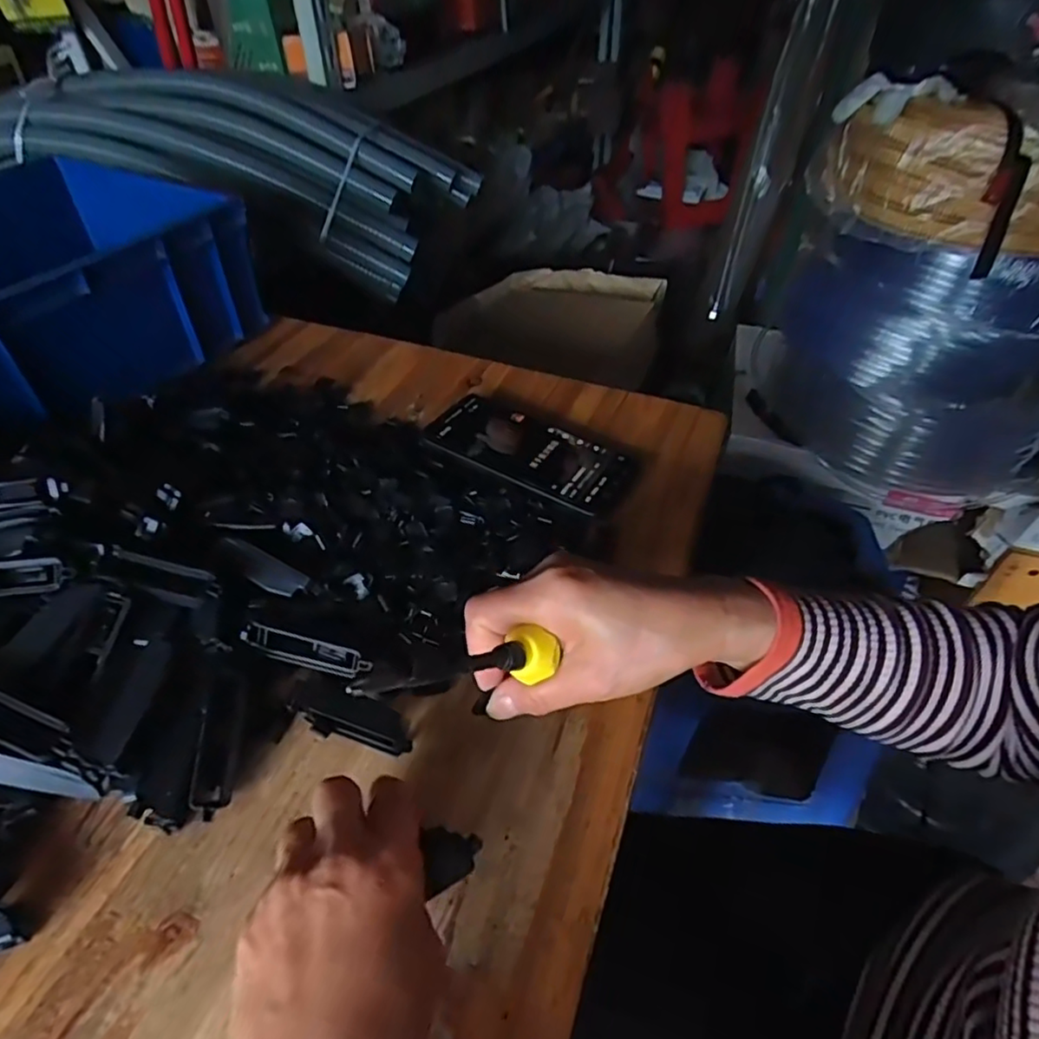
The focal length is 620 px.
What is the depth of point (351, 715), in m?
0.333
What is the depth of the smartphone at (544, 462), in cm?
49.0
